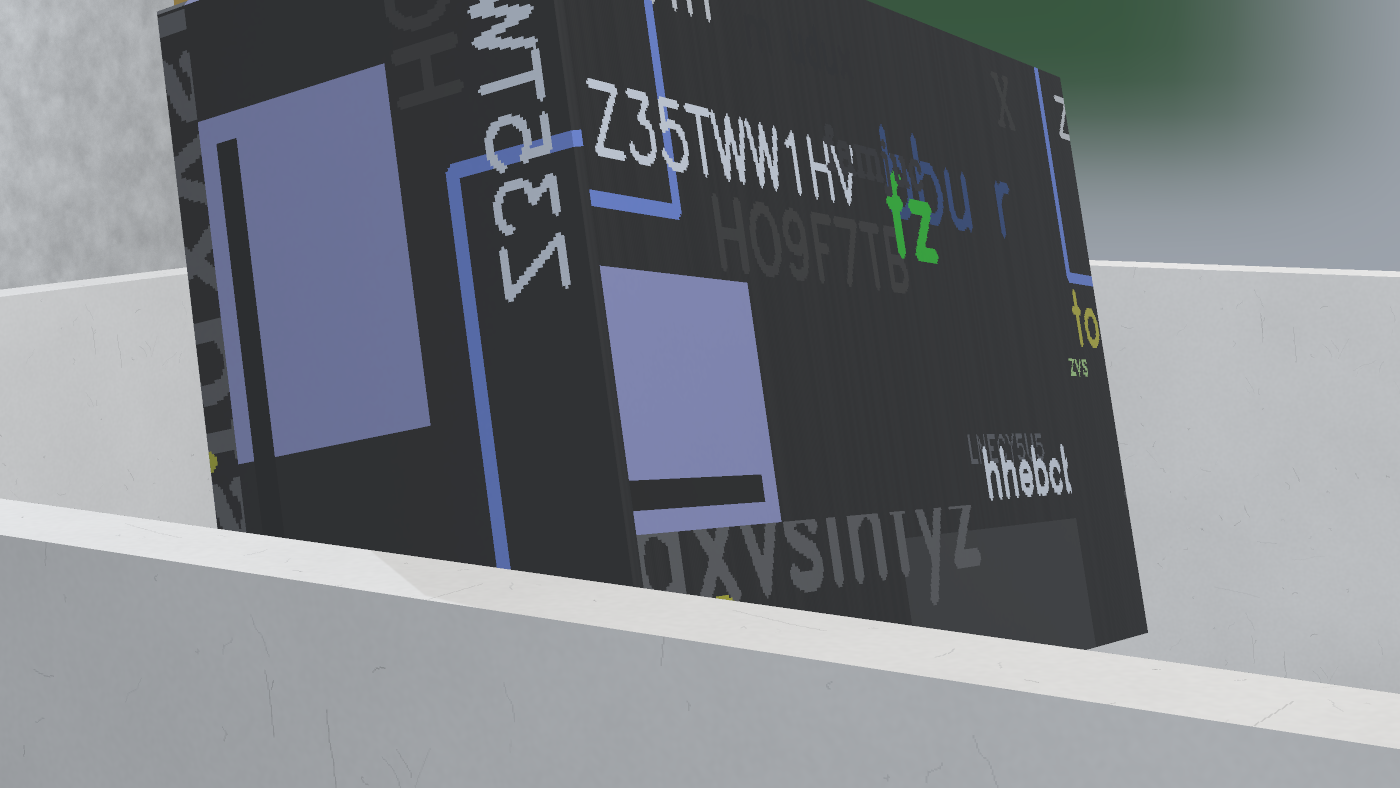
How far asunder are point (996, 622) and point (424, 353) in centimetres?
11.0

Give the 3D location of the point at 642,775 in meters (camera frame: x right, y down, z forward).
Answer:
(-0.004, 0.029, 0.159)

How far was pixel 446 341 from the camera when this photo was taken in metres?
0.243

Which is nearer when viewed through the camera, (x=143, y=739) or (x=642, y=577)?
(x=143, y=739)

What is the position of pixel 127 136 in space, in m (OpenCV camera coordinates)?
(-1.068, -0.480, 3.867)

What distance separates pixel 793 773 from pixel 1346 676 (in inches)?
11.78

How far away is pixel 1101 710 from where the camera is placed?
0.452ft

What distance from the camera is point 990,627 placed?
1.017 feet

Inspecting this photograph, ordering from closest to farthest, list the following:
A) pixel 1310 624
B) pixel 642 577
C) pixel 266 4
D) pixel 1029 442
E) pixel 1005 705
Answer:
pixel 1005 705
pixel 642 577
pixel 266 4
pixel 1029 442
pixel 1310 624

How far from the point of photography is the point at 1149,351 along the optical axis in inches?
17.09

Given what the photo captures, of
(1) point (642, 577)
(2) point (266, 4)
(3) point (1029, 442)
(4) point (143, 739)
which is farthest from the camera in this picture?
(3) point (1029, 442)

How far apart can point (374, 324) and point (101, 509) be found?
0.207m

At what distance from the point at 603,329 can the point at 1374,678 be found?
0.246 metres

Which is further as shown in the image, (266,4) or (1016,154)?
(1016,154)

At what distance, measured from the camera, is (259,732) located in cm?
18.0

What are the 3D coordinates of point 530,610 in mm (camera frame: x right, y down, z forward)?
(-13, 17, 164)

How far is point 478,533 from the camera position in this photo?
0.240 metres

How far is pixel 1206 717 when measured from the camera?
134 mm

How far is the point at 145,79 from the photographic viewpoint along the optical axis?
390.3 centimetres

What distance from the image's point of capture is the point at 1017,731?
14.1 centimetres

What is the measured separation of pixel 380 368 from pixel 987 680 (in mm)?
122

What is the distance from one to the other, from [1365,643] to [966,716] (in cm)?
30.0

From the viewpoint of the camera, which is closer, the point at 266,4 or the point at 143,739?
the point at 143,739
